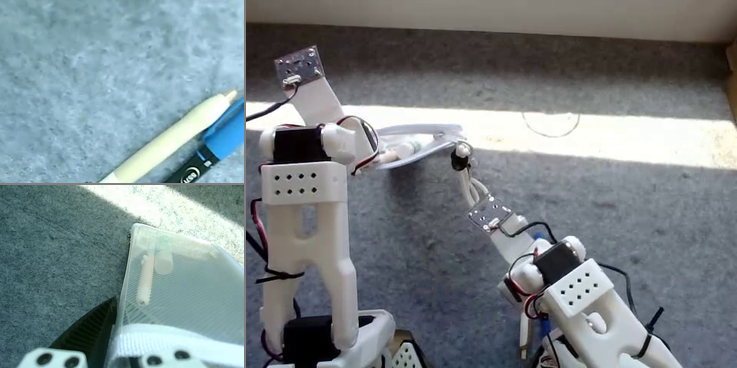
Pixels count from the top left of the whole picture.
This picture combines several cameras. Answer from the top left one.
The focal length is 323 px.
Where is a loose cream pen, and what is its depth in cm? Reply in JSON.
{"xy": [165, 148], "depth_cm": 15.2}
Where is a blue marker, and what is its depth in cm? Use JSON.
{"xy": [214, 149], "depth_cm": 15.0}
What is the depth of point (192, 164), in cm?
15.3
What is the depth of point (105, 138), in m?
0.16
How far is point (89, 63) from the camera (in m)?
0.15
